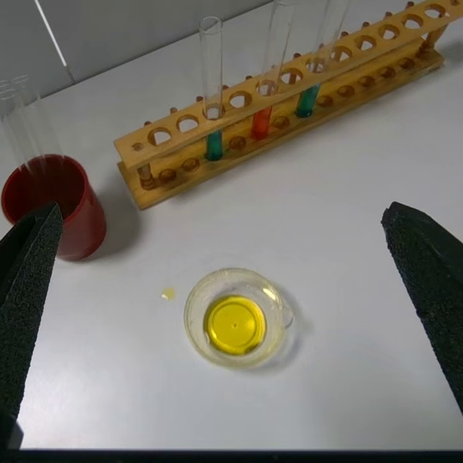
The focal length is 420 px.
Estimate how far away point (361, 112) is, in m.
0.49
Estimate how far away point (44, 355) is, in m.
0.41
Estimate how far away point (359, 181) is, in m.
0.46
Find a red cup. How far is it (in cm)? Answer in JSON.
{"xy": [51, 182], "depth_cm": 41.0}
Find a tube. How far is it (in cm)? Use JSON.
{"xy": [325, 50], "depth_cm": 40.4}
